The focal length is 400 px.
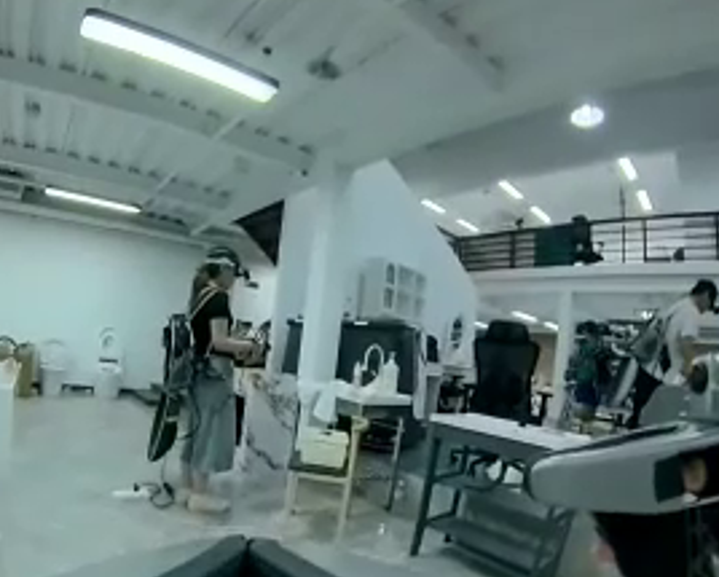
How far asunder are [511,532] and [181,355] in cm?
208.8

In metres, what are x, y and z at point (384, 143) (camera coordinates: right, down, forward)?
(0.229, -1.150, 3.263)

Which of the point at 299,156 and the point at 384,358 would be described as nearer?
the point at 384,358

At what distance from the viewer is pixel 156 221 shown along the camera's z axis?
5047 mm

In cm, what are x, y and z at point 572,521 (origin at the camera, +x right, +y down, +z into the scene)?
(117.0, 114.4, 188.7)

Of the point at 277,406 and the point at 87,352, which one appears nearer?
the point at 277,406

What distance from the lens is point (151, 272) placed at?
5.309 metres

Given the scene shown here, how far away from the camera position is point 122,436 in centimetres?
313.2

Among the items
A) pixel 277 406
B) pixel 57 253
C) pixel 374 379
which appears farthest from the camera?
pixel 57 253

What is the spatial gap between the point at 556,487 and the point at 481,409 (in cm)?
317.5

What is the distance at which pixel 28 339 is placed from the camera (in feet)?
13.226

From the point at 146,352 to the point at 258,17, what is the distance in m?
4.661

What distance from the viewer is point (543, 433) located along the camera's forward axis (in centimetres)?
187.3

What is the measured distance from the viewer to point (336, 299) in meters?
3.429

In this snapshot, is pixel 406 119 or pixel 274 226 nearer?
pixel 406 119

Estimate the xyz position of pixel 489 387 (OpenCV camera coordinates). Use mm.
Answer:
(1027, 743, 3149)

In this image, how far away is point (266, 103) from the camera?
3059mm

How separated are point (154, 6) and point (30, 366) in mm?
4471

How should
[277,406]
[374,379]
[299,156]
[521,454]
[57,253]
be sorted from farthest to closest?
[57,253]
[299,156]
[277,406]
[374,379]
[521,454]

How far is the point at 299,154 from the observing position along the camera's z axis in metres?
3.772

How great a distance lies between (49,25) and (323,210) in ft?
8.188

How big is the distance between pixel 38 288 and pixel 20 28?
11.809 feet

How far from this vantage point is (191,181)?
15.034 feet
